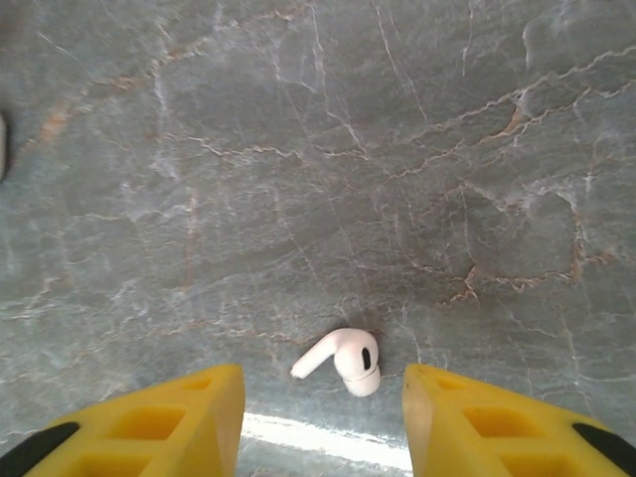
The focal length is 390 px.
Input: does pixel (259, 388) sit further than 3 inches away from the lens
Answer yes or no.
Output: Yes.
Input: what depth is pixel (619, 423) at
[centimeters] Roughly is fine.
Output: Pixel (619, 423) sits about 11 centimeters away.
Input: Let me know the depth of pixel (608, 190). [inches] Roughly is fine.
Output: Maybe 4 inches.
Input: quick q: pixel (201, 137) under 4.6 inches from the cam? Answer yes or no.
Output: No.
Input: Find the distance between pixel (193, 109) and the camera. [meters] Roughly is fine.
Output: Pixel (193, 109) sits about 0.16 meters away.
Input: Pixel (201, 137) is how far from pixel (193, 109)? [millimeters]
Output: Just about 12 millimeters.
